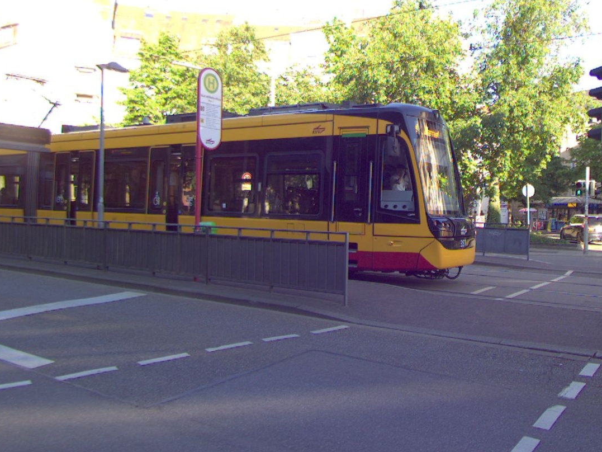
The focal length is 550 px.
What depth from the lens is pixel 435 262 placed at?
382 inches

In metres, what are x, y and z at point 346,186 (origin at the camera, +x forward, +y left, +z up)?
(11.04, -0.94, 0.77)

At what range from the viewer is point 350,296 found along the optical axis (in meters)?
8.01

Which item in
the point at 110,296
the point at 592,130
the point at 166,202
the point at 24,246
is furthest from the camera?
the point at 166,202

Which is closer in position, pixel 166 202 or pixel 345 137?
pixel 345 137

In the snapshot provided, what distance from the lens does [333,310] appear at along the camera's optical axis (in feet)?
24.2

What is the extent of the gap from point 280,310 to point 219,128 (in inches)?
235

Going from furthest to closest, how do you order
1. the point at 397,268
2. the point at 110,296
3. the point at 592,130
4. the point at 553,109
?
1. the point at 553,109
2. the point at 397,268
3. the point at 110,296
4. the point at 592,130

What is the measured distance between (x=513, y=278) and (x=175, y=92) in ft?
109

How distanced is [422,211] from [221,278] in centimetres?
367

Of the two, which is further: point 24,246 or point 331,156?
point 24,246

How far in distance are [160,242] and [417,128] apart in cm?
520

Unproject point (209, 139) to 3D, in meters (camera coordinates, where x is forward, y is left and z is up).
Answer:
(10.05, 1.58, 1.48)

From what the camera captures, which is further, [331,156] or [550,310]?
[331,156]

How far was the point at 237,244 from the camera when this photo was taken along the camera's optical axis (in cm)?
915

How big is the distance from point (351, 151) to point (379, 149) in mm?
1202

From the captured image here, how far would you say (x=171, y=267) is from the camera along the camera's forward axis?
10035 millimetres

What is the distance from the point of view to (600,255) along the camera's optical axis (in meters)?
16.5

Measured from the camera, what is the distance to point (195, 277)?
9685mm

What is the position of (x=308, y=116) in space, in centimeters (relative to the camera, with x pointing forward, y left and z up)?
(1095, -16, 208)

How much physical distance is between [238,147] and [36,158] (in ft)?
26.6

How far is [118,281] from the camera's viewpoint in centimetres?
1009

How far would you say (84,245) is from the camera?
1171 centimetres
